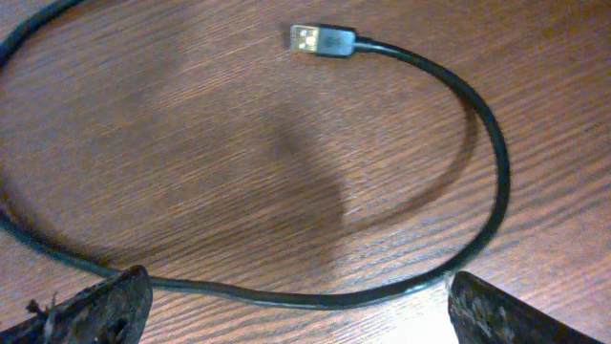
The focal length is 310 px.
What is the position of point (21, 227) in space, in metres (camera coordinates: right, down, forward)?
(-0.141, 0.028, 0.154)

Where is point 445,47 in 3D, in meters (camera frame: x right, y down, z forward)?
(0.077, -0.066, 0.165)

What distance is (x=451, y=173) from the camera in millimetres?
155

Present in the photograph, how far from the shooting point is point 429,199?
153 mm

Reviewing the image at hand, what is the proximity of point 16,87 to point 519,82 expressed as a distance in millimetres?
269

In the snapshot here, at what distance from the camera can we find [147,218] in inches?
6.08

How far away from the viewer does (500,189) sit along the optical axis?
0.153 metres

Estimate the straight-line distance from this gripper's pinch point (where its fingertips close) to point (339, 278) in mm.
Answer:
59

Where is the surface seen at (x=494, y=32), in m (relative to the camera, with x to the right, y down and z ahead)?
(0.103, -0.075, 0.166)

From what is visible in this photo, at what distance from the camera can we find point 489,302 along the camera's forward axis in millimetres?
75

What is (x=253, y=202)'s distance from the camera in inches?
6.10

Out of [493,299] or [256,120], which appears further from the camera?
[256,120]

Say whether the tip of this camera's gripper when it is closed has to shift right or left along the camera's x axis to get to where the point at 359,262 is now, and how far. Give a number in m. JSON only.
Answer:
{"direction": "right", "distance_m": 0.028}

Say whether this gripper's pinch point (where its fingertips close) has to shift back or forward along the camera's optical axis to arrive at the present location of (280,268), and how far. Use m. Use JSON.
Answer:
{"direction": "forward", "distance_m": 0.055}

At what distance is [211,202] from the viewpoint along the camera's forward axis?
155 mm

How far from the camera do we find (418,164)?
15.6 cm

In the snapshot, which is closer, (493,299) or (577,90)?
(493,299)

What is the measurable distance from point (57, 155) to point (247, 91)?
0.104m

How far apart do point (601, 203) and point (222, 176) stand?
18.9cm

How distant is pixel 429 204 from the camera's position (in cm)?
15.3

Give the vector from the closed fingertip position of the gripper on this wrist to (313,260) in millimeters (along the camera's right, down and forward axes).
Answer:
(5, 8, 55)

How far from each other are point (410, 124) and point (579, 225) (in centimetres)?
9.5

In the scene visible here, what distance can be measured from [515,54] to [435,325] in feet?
0.476

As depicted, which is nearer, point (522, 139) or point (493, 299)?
point (493, 299)

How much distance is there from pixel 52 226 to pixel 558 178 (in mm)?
255
